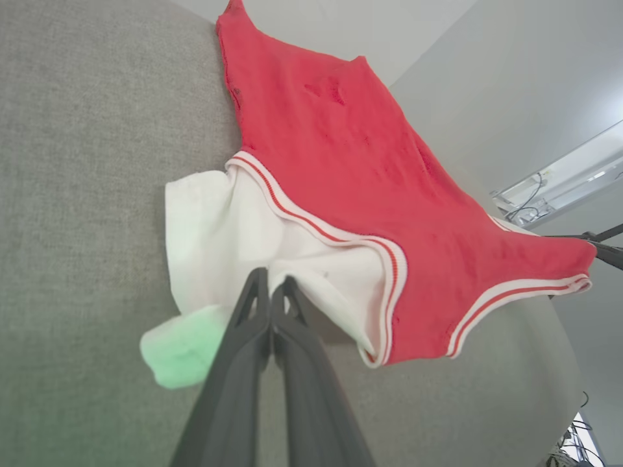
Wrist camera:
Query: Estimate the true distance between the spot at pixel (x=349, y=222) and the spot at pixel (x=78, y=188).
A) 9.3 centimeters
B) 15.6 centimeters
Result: B
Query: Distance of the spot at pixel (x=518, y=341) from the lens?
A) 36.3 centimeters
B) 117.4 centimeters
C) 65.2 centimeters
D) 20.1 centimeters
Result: A
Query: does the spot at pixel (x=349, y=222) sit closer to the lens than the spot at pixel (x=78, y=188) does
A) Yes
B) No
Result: B
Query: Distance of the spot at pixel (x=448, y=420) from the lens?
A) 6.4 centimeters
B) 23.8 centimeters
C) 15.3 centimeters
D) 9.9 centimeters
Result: B
